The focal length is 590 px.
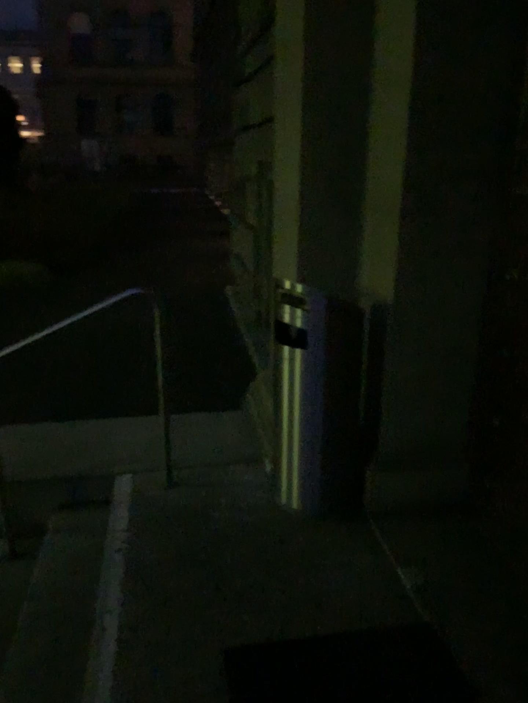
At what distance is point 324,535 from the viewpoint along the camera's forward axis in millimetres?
2449

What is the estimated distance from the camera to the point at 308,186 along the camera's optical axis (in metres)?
2.63

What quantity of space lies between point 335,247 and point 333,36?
89cm

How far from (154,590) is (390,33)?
2218 millimetres

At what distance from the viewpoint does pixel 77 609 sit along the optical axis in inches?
89.0

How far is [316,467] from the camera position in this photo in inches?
98.6

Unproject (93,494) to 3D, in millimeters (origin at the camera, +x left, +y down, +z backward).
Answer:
(840, 747, -2926)

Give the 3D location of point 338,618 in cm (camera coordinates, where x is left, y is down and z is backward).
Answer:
(-26, 93, -201)

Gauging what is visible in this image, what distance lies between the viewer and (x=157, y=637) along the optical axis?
1937 mm

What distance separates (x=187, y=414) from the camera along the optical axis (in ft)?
11.7

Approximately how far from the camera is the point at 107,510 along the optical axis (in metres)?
2.82

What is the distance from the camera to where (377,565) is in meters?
2.26

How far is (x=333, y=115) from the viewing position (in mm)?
2568

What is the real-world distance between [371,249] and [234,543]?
137cm

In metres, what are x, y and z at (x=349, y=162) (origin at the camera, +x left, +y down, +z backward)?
(-0.39, -0.82, -2.65)

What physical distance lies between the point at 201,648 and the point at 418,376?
4.41ft

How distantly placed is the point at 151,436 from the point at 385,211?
1.78 m

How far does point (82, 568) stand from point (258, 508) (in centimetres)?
78
